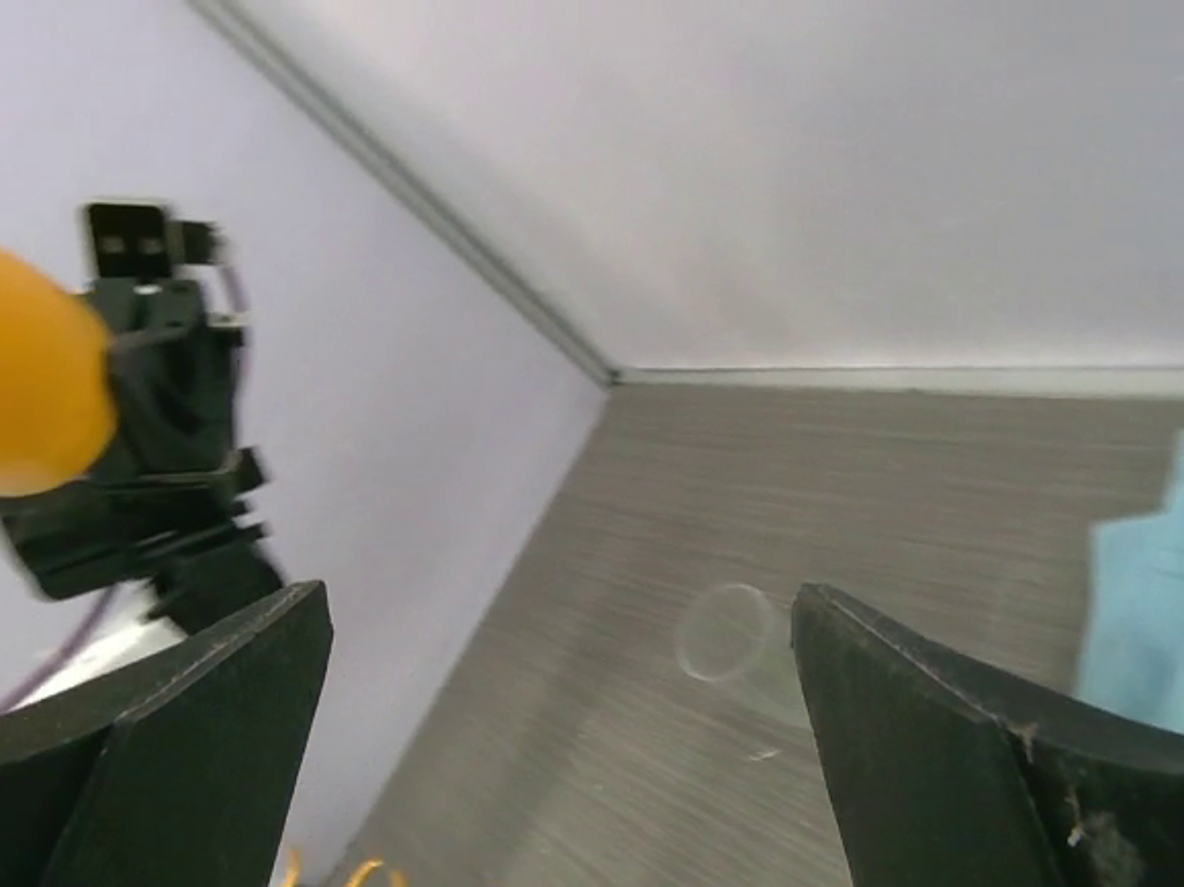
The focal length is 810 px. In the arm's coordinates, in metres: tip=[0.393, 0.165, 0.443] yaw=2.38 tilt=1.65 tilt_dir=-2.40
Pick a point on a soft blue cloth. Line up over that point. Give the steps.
Soft blue cloth: at (1160, 638)
Spot straight below the gripper: below the image
Error right in the image ≈ 0.101 m
Error up in the image ≈ 0.167 m
Image right, in the arm's axes = (cos(yaw), sin(yaw)) = (cos(2.38), sin(2.38)) = (-0.724, 0.690)
Image up, in the arm's axes = (-sin(yaw), cos(yaw)) = (-0.690, -0.724)
Move = error right · image right + error up · image up = 0.101 · (-0.724, 0.690) + 0.167 · (-0.690, -0.724) = (-0.188, -0.051) m
Goal = tip + move = (0.393, 0.165) + (-0.188, -0.051) = (0.205, 0.114) m
Length of the move = √((-0.188)² + (-0.051)²) = 0.195 m
Lined up already (within 0.02 m)? 0.195 ≥ 0.02, so no
